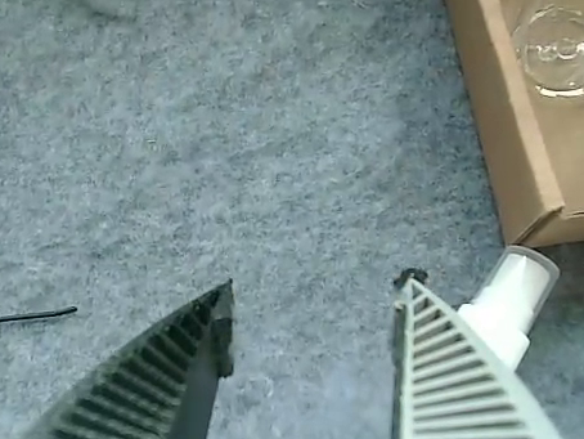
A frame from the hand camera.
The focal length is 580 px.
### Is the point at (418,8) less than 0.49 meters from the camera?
yes

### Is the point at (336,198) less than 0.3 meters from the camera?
yes

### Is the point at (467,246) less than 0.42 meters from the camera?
yes

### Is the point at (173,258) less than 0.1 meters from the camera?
no

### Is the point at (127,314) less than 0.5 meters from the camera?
yes

